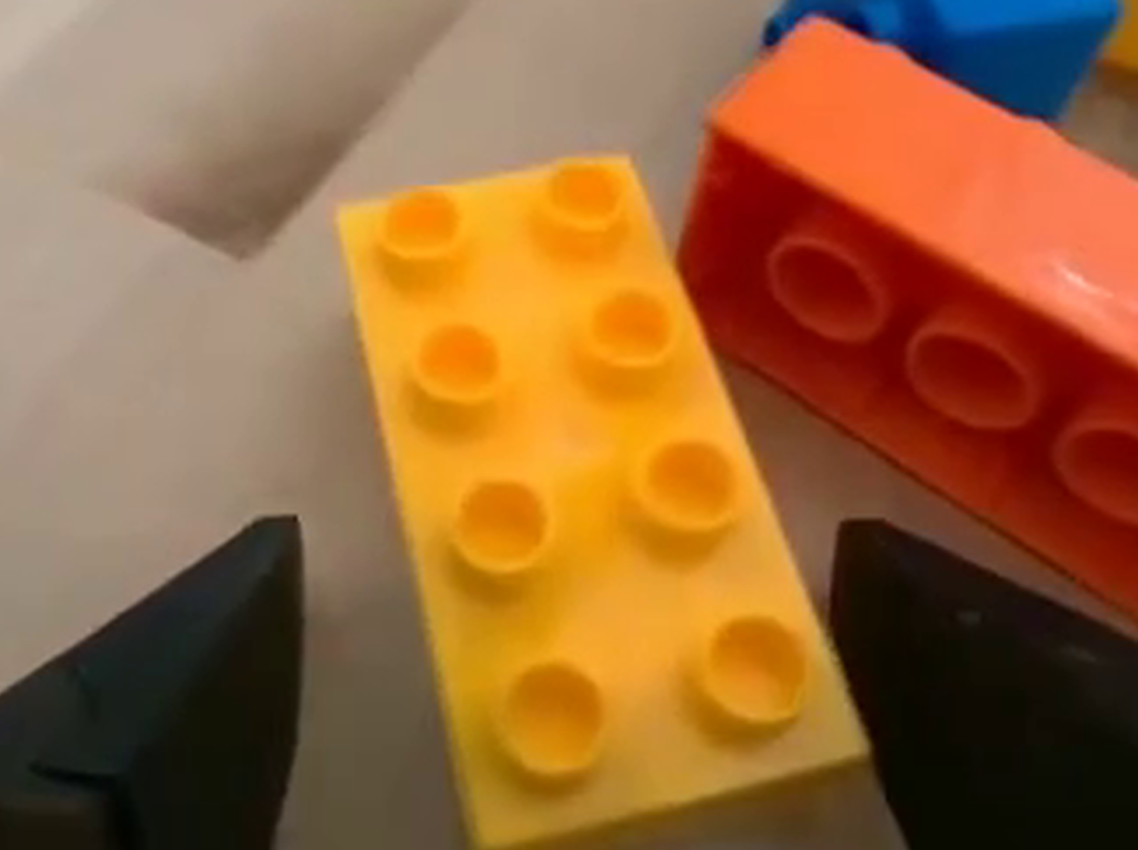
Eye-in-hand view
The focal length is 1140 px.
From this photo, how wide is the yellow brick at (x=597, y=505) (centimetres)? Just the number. 3.1
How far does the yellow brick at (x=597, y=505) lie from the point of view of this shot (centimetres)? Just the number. 10.0
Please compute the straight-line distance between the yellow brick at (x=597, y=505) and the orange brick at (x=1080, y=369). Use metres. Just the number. 0.043
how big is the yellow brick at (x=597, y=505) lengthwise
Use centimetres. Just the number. 6.2
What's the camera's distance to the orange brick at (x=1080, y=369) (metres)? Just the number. 0.097
